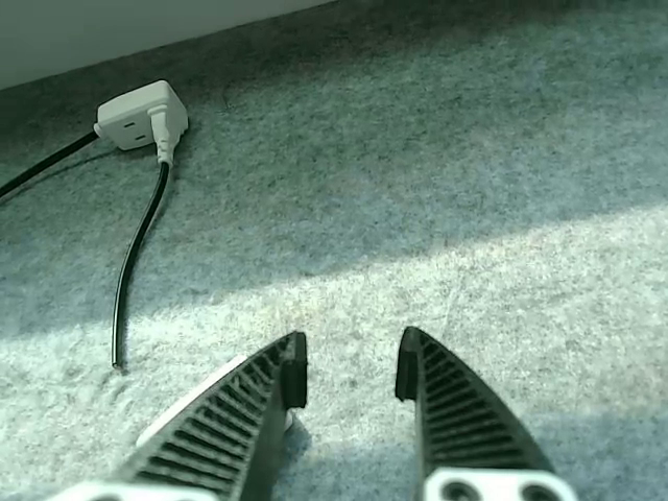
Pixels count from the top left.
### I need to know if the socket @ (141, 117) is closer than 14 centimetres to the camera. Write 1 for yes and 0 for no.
0

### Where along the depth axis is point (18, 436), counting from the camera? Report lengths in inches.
Point (18, 436) sits about 7.5 inches away.

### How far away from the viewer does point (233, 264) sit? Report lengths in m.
Its depth is about 0.222 metres.

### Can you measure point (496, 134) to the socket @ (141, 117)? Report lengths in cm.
Best guess: 20.7 centimetres.

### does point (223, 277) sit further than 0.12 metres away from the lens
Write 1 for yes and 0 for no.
1

